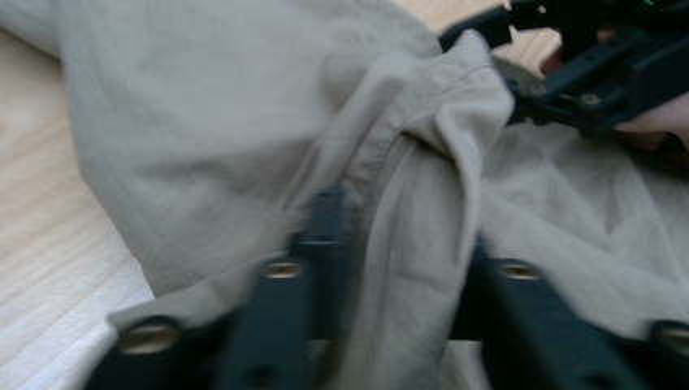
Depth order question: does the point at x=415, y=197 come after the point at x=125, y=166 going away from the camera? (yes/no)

no

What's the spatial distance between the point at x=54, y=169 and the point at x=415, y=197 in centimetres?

16.7

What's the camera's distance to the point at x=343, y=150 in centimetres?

13.1

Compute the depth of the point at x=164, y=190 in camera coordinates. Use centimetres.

13.8

